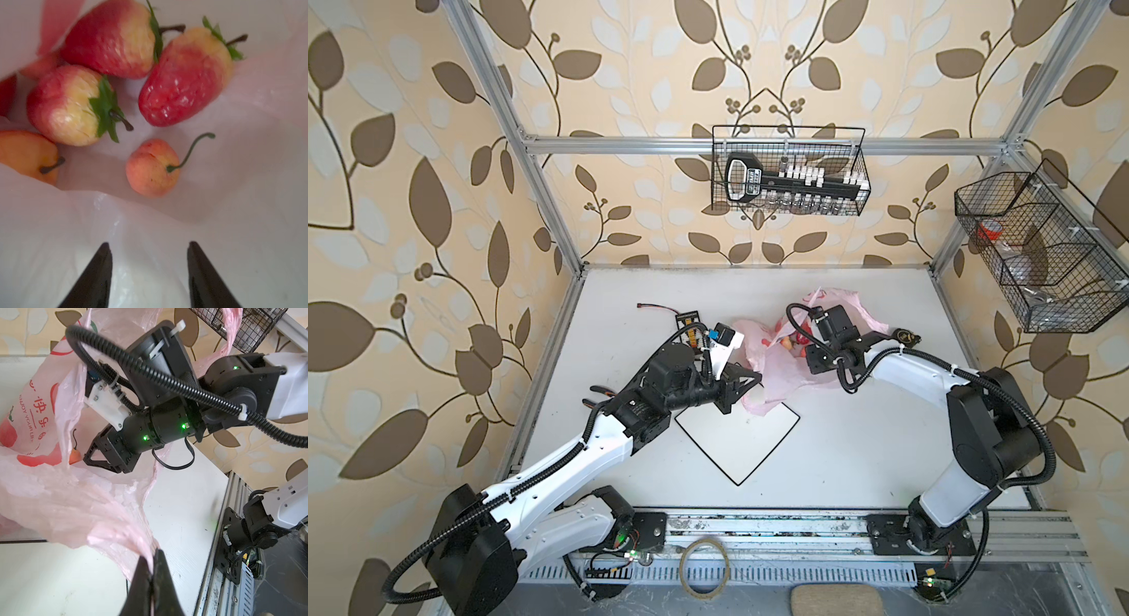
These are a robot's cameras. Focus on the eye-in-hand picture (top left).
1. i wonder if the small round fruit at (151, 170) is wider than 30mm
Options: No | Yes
Yes
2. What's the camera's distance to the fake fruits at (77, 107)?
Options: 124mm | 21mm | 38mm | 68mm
124mm
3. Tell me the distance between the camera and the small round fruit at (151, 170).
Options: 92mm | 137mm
137mm
